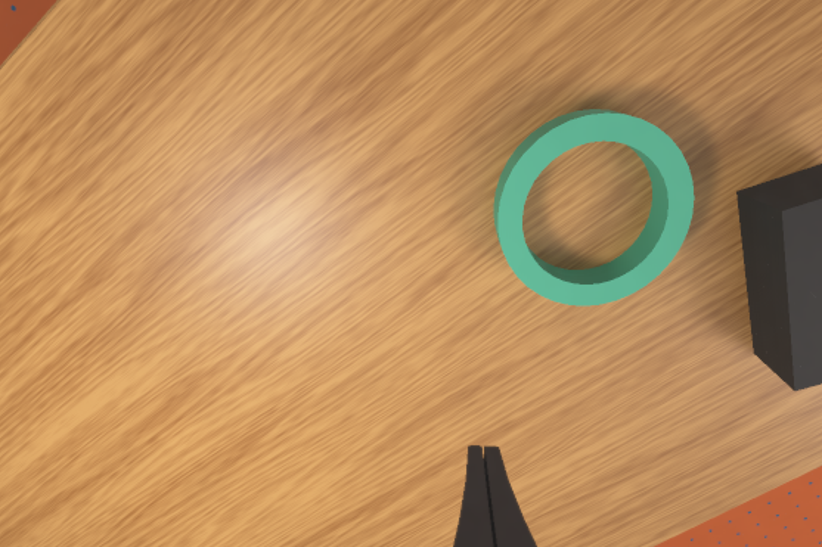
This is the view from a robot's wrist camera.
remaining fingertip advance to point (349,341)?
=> 0.207 meters
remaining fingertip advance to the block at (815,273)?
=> 0.167 meters
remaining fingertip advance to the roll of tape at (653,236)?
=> 0.195 meters
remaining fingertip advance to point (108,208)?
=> 0.205 meters
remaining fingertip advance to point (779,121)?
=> 0.212 meters
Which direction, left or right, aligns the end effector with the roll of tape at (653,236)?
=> right
